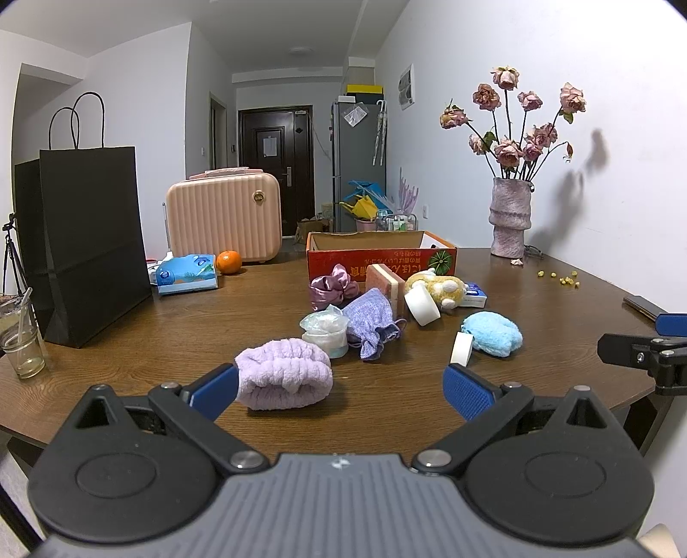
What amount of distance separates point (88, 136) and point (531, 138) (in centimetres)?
371.9

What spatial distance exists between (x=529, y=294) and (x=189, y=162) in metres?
3.07

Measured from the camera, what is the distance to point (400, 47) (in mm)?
2275

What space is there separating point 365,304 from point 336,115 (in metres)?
3.15

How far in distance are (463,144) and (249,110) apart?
406.5 centimetres

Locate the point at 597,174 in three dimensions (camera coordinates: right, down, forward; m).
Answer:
(0.734, -0.326, 0.660)

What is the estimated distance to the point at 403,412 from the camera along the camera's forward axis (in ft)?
0.99

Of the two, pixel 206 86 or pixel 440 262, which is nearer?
pixel 440 262

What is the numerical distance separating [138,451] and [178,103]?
3261 mm

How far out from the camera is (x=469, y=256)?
0.90 metres

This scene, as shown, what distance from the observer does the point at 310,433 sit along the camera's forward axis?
0.913 feet

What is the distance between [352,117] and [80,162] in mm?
3134

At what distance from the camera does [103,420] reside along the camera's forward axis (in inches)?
2.89

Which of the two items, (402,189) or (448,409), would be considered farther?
(402,189)

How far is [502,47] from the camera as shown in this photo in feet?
3.10

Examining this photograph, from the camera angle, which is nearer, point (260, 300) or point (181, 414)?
point (181, 414)

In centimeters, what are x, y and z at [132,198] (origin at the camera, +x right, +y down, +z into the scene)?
(-42.4, -17.9, 53.1)

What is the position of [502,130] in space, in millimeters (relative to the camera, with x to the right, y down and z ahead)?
(681, -667, 1127)

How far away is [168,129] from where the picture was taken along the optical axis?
7.991 feet

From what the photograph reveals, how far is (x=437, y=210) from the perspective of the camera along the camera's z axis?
1992 millimetres

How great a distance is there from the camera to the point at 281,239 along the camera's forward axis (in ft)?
2.76

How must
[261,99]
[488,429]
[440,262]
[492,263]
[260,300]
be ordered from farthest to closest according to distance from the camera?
[261,99], [492,263], [440,262], [260,300], [488,429]

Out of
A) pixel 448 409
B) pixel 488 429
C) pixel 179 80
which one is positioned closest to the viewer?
pixel 488 429
